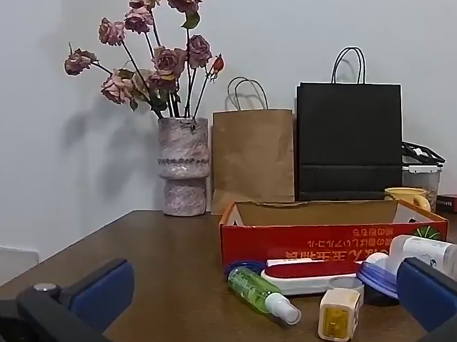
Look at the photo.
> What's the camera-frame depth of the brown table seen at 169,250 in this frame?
68.1 cm.
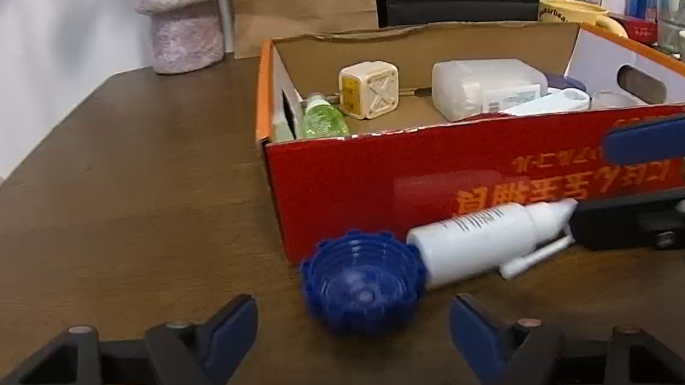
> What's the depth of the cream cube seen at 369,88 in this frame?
36.7 cm.
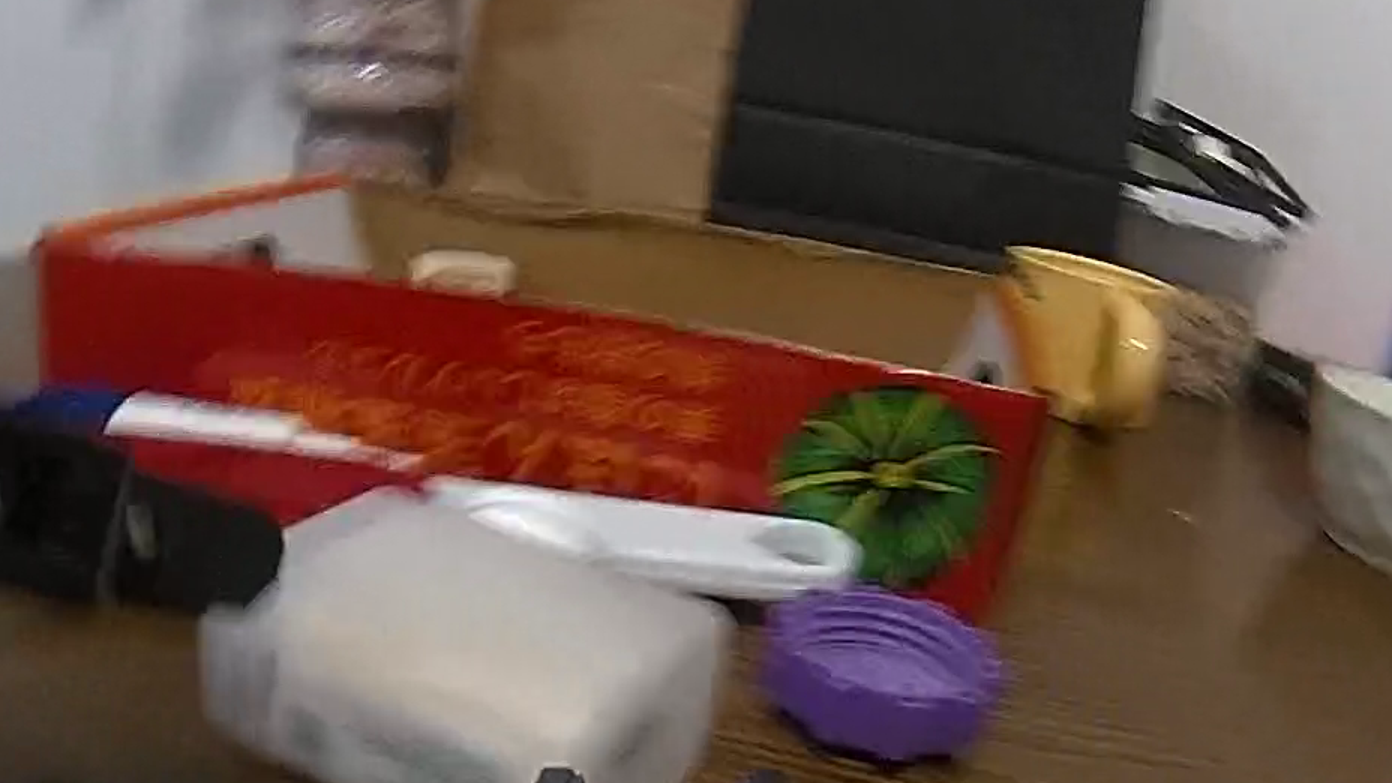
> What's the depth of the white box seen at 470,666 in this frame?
18.8 cm.
